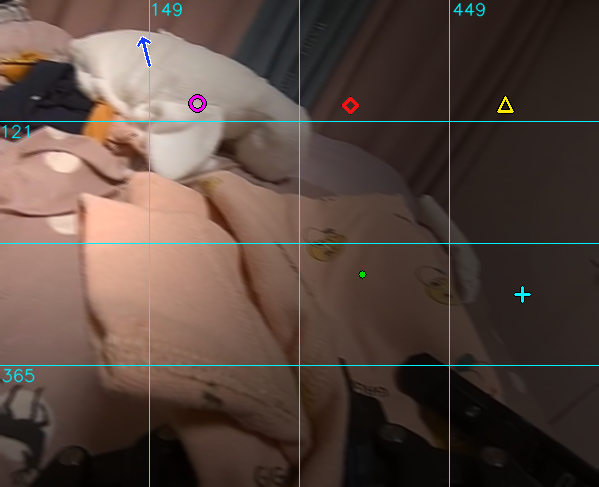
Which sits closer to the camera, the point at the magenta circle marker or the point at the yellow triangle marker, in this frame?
point at the magenta circle marker
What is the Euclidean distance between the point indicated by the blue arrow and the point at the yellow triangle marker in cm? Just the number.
170
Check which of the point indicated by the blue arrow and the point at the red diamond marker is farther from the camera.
point at the red diamond marker
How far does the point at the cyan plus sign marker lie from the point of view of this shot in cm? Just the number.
118
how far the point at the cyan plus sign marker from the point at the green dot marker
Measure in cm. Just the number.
136
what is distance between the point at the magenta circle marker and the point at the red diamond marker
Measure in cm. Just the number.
96
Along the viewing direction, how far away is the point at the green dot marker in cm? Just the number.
17
